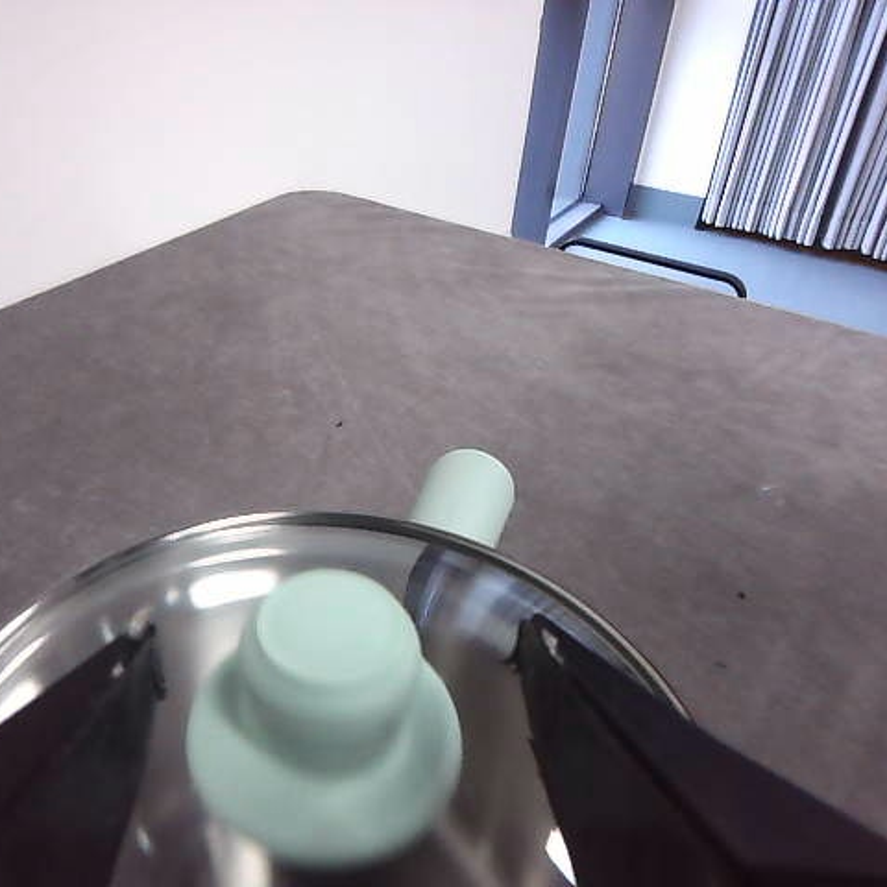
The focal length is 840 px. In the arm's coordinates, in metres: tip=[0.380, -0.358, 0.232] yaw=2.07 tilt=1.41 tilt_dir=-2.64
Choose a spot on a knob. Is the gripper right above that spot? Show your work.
Knob: pixel (328, 710)
Where the gripper would land: (350, 825)
Error right in the picture: about -0.003 m
Error up in the picture: about 0.007 m
Picture right, in the arm's axes = (cos(yaw), sin(yaw)) = (cos(2.07), sin(2.07)) = (-0.479, 0.878)
Picture up, in the arm's axes = (-sin(yaw), cos(yaw)) = (-0.878, -0.479)
Move = error right * picture right + error up * picture up = -0.003 * (-0.479, 0.878) + 0.007 * (-0.878, -0.479) = (-0.005, -0.006) m
Goal = tip + move = (0.380, -0.358) + (-0.005, -0.006) = (0.375, -0.364) m
Distance to move = sqrt((-0.005)^2 + (-0.006)^2) = 0.008 m
Lined up (within 0.02 m)? 0.008 < 0.02, so yes
